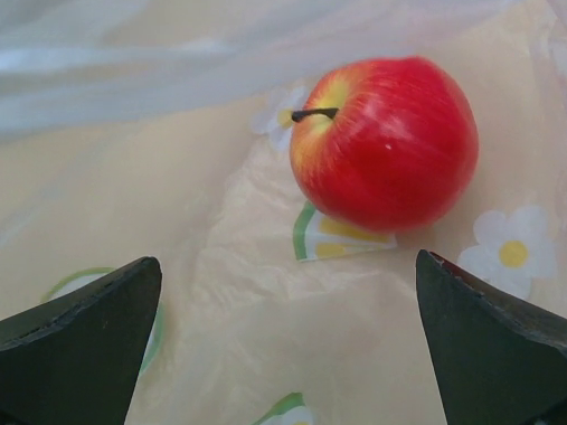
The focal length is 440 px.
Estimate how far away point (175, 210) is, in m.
0.270
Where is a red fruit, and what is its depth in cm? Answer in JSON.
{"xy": [385, 166], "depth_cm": 17.2}
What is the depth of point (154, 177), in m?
0.282
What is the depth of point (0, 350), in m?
0.073
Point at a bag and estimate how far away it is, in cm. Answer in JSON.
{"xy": [116, 67], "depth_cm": 32.2}
